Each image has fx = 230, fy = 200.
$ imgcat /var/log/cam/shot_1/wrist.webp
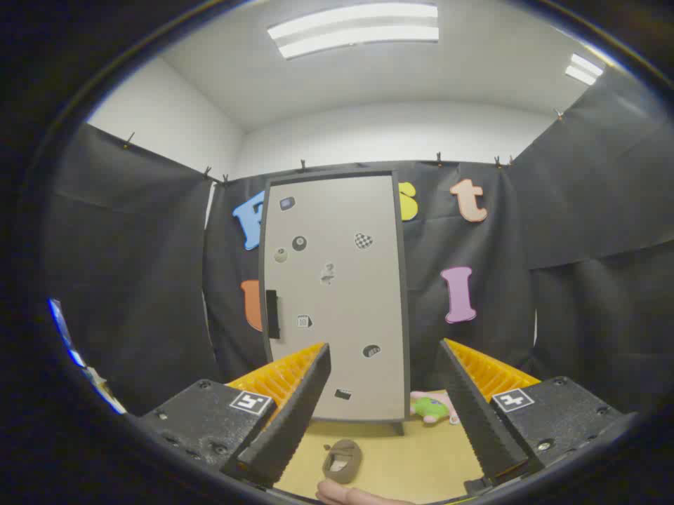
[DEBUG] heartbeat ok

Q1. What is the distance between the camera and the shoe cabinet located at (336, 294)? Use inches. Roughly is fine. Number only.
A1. 22

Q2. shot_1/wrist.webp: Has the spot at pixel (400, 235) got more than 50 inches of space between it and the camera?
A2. no

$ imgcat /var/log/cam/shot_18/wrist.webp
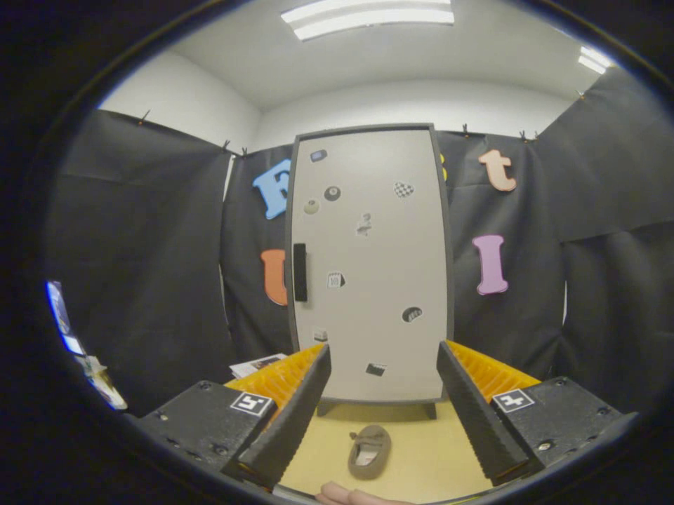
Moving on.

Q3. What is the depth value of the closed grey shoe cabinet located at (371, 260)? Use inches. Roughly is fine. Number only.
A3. 20

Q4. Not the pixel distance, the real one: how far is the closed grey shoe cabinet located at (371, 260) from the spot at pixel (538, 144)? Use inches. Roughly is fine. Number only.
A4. 53

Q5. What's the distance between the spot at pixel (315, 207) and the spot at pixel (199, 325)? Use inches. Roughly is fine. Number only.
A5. 38

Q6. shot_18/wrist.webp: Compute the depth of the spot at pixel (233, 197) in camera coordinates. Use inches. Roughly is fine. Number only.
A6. 49

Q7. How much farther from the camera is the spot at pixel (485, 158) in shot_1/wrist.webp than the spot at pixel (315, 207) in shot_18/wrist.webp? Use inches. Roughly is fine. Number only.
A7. 23

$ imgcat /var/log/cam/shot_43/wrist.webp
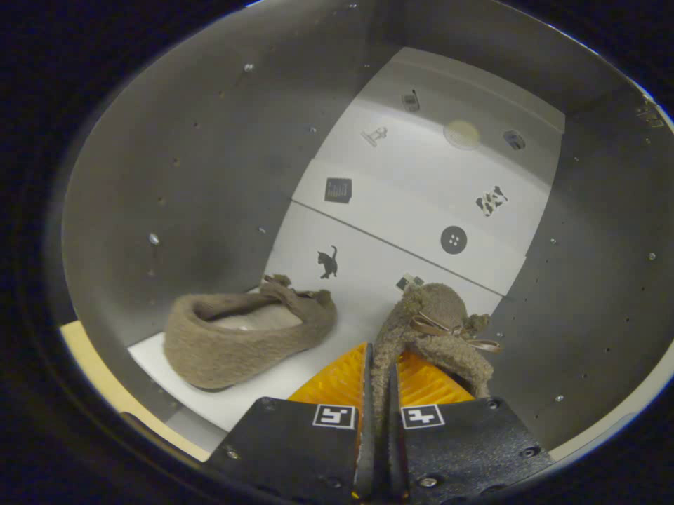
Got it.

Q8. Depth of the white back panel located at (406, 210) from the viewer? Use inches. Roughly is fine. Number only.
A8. 11

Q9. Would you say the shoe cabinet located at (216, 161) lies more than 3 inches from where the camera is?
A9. yes

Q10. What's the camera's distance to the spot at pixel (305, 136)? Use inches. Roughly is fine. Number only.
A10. 10

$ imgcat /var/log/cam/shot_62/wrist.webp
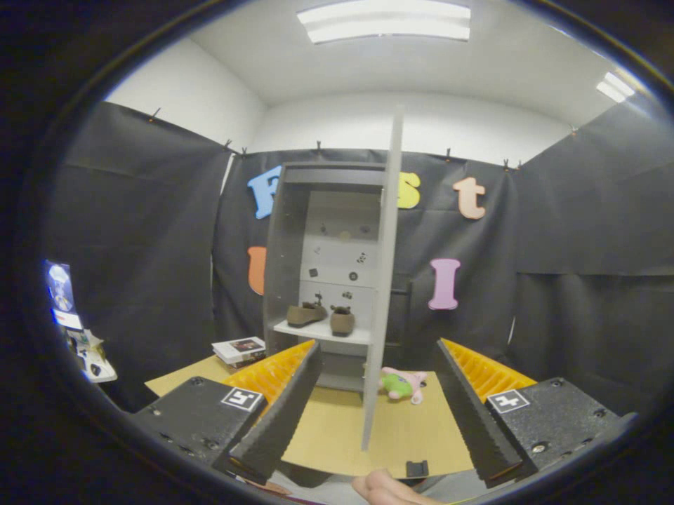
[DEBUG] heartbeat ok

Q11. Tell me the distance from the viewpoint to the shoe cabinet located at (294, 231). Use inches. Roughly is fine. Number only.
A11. 36

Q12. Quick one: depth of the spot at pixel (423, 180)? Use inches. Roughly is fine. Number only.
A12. 49

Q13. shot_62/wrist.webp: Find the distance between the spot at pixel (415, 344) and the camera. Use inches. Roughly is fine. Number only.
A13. 45

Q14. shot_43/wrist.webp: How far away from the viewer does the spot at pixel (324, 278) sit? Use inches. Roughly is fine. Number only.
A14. 12

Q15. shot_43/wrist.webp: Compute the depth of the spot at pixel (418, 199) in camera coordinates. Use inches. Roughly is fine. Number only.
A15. 11

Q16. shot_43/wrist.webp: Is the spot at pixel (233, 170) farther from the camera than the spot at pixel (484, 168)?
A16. no

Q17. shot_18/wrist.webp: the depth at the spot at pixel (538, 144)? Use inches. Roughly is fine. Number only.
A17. 31

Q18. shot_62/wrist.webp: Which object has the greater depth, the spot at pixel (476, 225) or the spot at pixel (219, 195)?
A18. spot at pixel (219, 195)

